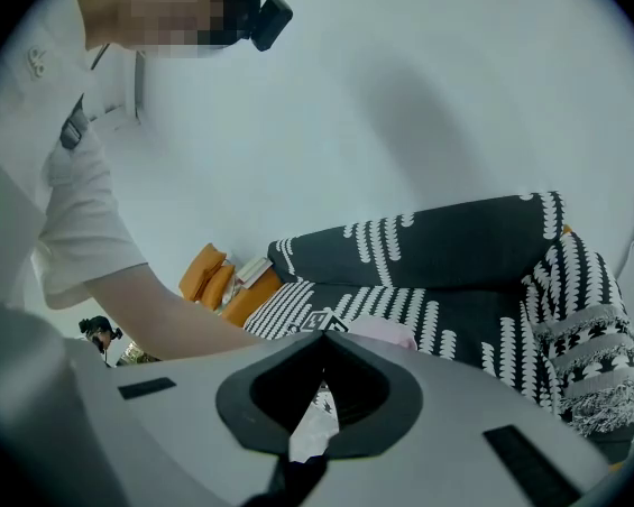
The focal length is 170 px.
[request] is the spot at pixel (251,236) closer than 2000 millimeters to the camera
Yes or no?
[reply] Yes.
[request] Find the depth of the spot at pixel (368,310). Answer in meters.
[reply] 0.69
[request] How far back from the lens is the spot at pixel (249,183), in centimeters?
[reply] 93
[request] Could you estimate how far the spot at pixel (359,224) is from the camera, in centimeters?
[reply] 72
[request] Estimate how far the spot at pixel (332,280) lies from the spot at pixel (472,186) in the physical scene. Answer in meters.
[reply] 0.79
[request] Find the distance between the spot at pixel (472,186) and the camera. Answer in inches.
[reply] 15
